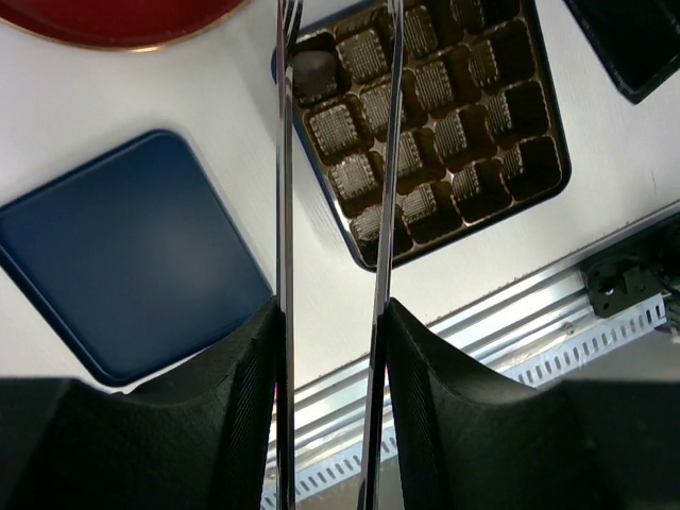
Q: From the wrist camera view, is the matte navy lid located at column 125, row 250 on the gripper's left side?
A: Yes
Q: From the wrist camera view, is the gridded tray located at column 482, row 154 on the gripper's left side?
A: No
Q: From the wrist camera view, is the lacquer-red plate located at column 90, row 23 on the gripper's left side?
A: Yes
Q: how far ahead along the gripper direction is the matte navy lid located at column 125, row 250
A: 15.4 cm
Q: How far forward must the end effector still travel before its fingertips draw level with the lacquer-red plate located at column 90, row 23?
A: 24.3 cm
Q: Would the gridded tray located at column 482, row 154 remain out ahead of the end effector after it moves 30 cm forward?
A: No
